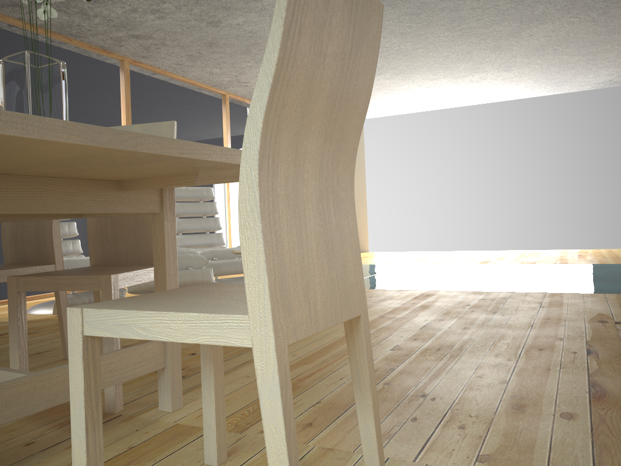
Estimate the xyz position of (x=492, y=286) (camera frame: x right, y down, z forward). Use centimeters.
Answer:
(148, 57, 438)

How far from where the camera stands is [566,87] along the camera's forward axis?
8.05 metres

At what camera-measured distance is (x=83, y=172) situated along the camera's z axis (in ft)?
4.20

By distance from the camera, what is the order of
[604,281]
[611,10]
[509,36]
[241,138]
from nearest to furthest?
[604,281], [611,10], [509,36], [241,138]

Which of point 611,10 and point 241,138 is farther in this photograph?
point 241,138

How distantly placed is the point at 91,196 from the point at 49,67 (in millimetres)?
350

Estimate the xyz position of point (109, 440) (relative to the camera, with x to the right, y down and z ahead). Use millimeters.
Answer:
(-555, 617, 1485)

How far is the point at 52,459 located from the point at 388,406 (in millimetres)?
946

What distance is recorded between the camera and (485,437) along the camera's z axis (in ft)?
4.60

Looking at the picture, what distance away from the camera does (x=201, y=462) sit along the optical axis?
1323mm

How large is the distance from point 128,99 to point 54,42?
0.96m

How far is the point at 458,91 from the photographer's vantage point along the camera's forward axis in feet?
26.4

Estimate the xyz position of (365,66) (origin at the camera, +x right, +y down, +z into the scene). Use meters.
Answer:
(0.11, -0.30, 1.06)

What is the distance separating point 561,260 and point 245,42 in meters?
4.55

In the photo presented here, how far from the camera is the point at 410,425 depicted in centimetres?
151

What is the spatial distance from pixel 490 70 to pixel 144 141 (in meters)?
6.70

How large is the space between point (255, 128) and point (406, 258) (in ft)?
23.7

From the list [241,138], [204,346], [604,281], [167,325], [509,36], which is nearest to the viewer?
[167,325]

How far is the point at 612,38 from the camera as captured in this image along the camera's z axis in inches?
230

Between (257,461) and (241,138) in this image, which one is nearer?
(257,461)

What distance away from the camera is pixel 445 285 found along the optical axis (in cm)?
458

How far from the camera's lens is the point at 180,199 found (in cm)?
504

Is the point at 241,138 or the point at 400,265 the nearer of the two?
the point at 400,265
